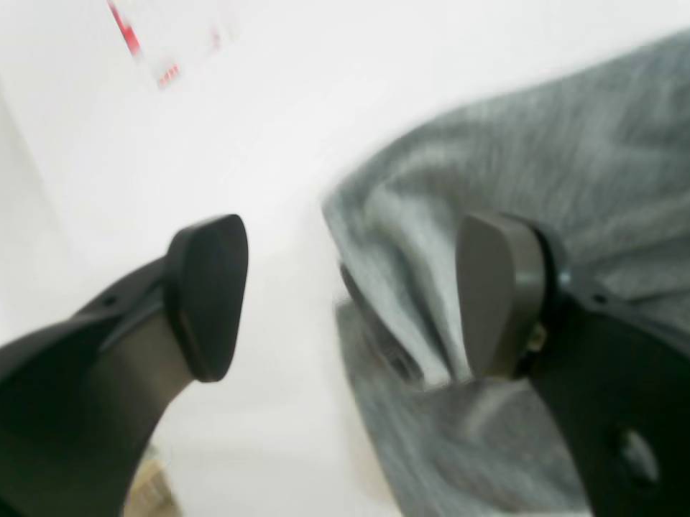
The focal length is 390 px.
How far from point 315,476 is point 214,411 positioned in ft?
0.29

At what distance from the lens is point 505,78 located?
176mm

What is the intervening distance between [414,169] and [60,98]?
29.3cm

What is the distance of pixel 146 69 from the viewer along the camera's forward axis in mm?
271

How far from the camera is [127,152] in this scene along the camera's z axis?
0.957 ft

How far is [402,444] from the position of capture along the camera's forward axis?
9.38 inches

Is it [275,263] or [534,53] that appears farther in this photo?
[275,263]

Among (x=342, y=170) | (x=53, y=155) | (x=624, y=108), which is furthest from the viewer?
(x=53, y=155)

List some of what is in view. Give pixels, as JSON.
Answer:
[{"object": "T-shirt", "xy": [613, 180]}]

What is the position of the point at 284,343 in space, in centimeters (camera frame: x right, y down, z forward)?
(-4.1, 5.8, 26.7)

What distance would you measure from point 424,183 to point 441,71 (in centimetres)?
5.4

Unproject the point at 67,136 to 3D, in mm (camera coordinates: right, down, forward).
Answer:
(-218, -97, 317)

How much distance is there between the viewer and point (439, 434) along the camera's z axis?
0.752ft

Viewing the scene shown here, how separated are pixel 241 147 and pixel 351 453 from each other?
0.705 feet

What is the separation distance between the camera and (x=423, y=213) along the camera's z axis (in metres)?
0.21

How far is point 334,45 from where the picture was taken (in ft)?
0.69

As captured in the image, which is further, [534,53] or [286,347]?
[286,347]

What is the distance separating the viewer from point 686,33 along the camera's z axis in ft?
0.47
